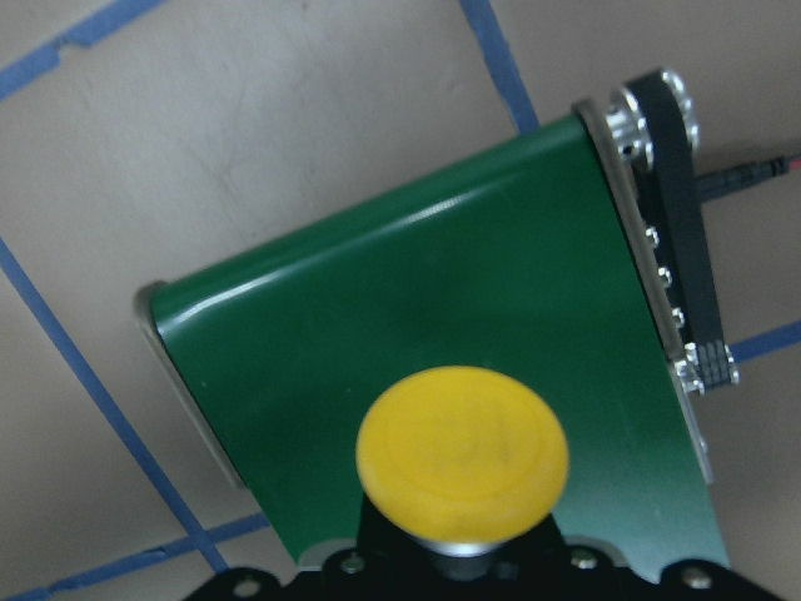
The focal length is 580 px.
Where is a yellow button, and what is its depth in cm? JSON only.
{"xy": [463, 450], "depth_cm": 12.7}
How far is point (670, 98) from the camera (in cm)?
15.8
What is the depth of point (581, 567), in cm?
11.0
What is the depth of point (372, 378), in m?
0.189
